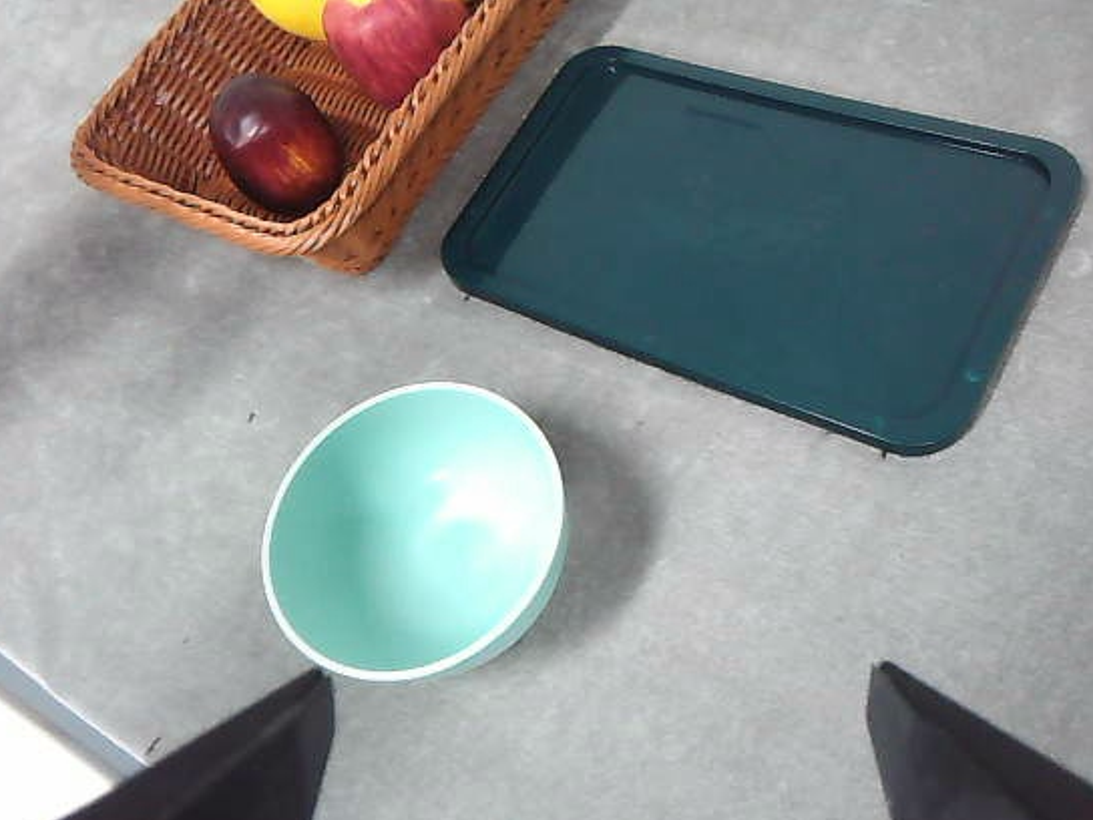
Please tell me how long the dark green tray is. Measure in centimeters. It's about 27.1 centimeters long.
